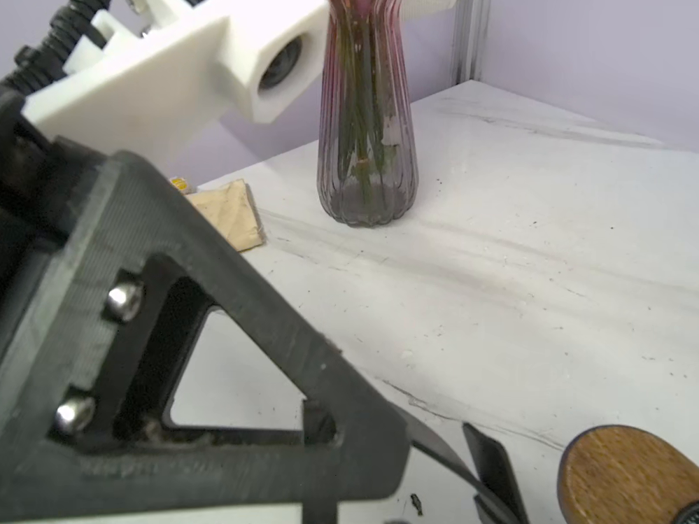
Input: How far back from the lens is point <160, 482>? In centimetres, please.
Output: 8.0 centimetres
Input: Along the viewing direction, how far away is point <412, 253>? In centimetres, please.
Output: 44.4 centimetres
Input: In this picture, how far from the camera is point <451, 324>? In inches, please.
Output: 14.8 inches
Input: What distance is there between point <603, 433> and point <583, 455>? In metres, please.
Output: 0.013 metres
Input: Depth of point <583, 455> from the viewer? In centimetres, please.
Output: 20.1 centimetres
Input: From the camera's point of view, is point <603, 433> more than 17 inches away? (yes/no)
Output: No
